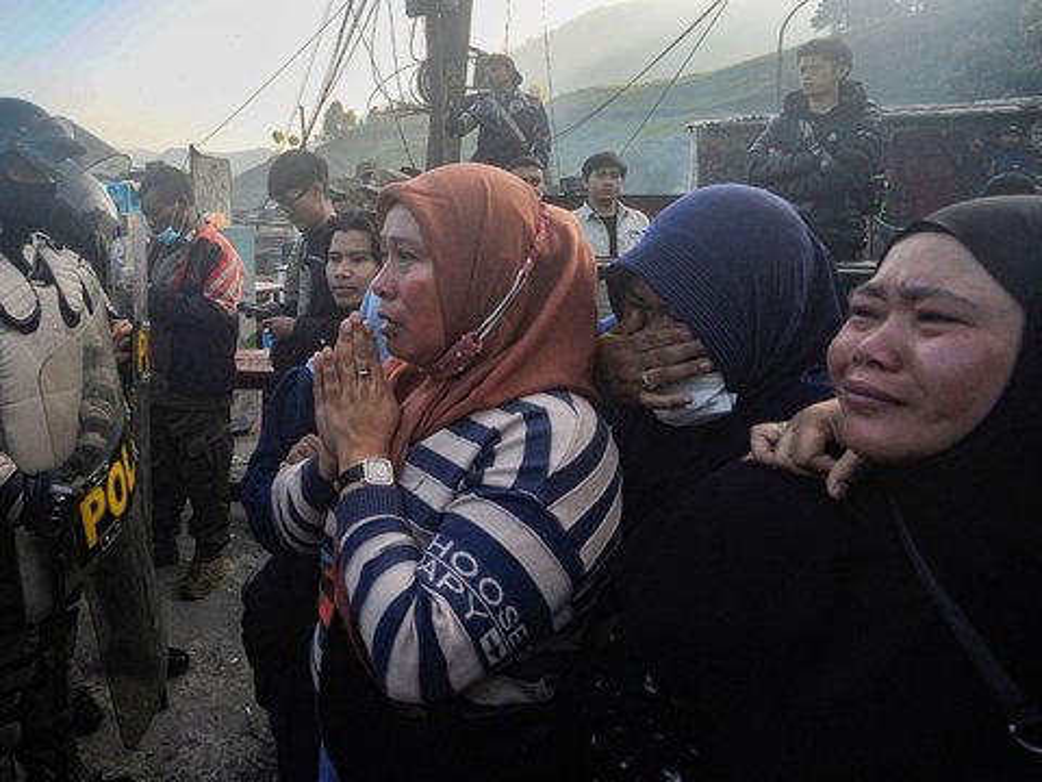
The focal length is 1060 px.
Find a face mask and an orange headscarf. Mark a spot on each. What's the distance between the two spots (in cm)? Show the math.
Face mask: pixel (700, 400), depth ≈ 142.0 cm
Orange headscarf: pixel (480, 281), depth ≈ 143.7 cm
Gap across the image ≈ 33.4 cm
Depth gap = 143.7 − 142.0 = 1.7 cm
Straight-line distance = √(gap across the image² + depth gap²) = √(33.4² + 1.7²) = 33.4 cm
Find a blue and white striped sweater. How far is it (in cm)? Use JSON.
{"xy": [472, 548], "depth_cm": 127.0}
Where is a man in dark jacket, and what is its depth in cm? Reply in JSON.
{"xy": [189, 374], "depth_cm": 348.7}
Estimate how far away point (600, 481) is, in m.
1.356
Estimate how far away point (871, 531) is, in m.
1.130
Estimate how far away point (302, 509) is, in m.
1.497
